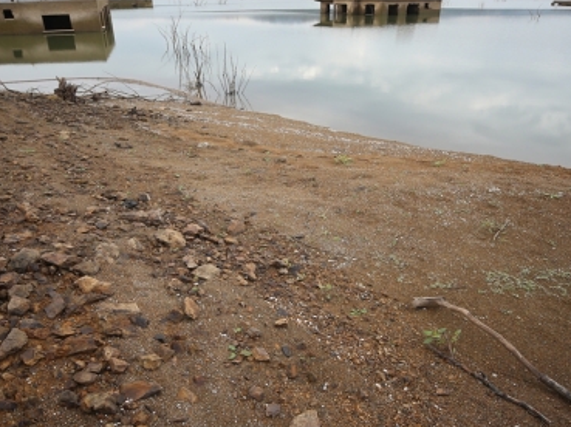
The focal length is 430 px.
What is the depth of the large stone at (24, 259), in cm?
314.8
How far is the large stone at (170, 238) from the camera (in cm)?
402.7
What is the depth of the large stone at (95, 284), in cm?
315.2
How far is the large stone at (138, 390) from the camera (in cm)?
250.8
